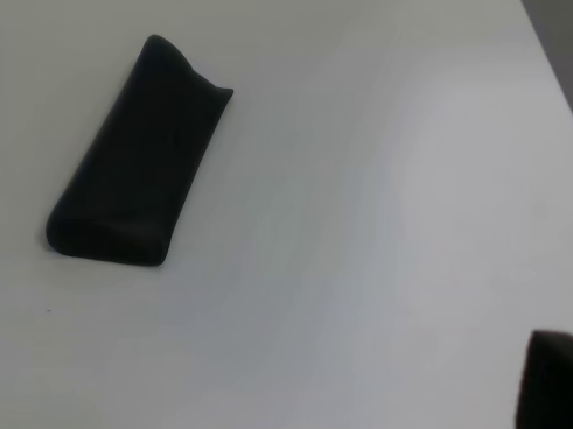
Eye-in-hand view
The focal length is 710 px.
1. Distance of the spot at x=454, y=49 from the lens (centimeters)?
55.6 centimeters
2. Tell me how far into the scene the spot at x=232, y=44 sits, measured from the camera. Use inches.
21.6 inches
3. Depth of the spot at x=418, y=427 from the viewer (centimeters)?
37.1 centimeters
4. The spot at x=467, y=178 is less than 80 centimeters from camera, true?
yes
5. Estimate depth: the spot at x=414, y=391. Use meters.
0.383 meters
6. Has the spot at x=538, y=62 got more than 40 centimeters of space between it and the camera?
yes
